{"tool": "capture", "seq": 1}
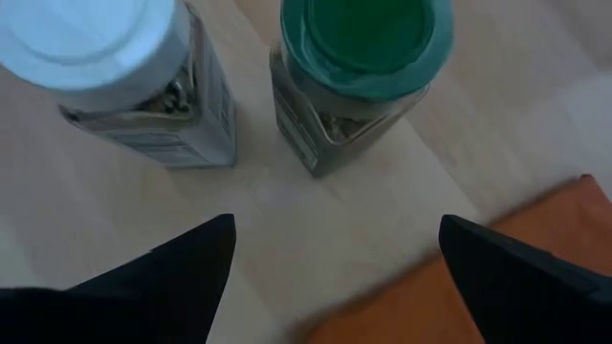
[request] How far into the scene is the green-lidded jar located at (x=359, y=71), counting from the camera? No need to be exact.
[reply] Around 7 cm.
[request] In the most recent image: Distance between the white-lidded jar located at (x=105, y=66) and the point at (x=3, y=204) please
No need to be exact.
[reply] Straight line: 16 cm.
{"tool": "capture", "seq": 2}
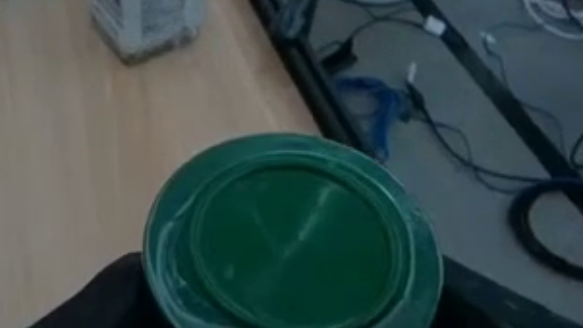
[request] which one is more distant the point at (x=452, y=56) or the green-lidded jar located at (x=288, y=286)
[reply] It's the point at (x=452, y=56).
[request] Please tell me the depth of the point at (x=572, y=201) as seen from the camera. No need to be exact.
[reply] The camera is 156 cm from the point at (x=572, y=201).
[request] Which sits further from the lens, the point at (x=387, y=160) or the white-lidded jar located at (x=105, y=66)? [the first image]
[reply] That would be the point at (x=387, y=160).
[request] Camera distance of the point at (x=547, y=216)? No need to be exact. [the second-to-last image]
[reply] Estimated at 18 cm.
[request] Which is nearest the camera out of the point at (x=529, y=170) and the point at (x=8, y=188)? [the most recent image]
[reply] The point at (x=8, y=188) is closest.
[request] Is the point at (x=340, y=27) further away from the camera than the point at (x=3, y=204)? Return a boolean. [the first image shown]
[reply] False
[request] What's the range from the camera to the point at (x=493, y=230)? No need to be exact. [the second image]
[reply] About 146 cm.
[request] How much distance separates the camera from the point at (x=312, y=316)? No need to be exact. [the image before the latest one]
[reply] It's about 17 cm away.
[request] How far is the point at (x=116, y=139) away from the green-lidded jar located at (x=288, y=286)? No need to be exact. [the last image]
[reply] Just about 20 cm.
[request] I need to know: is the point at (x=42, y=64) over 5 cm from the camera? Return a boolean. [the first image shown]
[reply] True
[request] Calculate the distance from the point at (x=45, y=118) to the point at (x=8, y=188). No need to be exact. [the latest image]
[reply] They're about 4 cm apart.
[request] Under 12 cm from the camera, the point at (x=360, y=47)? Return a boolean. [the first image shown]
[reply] True
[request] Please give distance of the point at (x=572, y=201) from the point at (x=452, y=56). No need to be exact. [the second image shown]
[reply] Roughly 51 cm.
